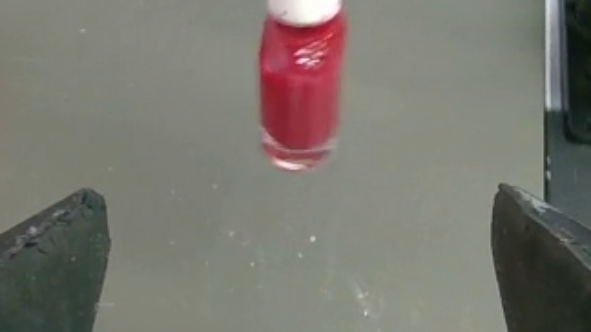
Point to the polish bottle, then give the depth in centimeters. [301, 86], 16 centimetres
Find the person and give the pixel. can't see any person
